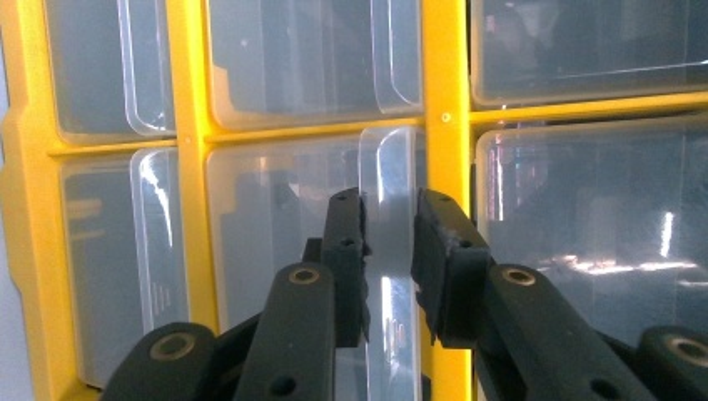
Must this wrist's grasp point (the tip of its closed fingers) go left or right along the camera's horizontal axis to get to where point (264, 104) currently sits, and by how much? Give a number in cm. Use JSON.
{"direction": "left", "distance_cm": 3.7}

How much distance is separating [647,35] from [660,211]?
46 mm

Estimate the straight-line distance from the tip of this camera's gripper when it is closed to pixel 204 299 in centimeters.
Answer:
7.3

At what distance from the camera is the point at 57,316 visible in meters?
0.173

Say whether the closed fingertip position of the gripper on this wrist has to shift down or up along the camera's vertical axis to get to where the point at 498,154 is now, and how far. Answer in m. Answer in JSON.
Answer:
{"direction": "up", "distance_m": 0.018}

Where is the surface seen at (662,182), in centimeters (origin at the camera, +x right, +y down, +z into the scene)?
(7.2, -0.4, 8.4)

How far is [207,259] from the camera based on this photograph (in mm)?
129

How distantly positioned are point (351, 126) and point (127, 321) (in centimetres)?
14.3

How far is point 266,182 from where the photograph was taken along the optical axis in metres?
0.124

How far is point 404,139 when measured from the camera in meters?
0.090

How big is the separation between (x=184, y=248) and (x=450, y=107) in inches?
4.10

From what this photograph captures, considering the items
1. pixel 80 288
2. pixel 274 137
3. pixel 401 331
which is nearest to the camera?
pixel 401 331

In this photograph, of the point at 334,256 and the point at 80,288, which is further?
the point at 80,288

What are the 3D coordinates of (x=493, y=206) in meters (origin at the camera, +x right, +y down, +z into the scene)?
(0.035, 0.002, 0.092)

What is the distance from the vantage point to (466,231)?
0.256 ft

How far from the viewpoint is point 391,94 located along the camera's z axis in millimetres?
98

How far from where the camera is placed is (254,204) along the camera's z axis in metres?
0.127

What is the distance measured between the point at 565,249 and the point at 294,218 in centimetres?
7.9

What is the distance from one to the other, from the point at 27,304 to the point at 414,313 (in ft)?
0.619

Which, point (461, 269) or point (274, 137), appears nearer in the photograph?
point (461, 269)

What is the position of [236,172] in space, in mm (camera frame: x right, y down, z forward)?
(-40, -9, 125)

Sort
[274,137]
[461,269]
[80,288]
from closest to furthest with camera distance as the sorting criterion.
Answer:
[461,269] → [274,137] → [80,288]

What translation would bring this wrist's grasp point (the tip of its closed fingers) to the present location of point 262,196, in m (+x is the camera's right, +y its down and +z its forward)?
(-0.040, -0.008, 0.013)

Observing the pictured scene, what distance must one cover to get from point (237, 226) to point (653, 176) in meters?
0.122

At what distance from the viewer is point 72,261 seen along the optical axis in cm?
17.4

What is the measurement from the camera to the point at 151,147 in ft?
0.438
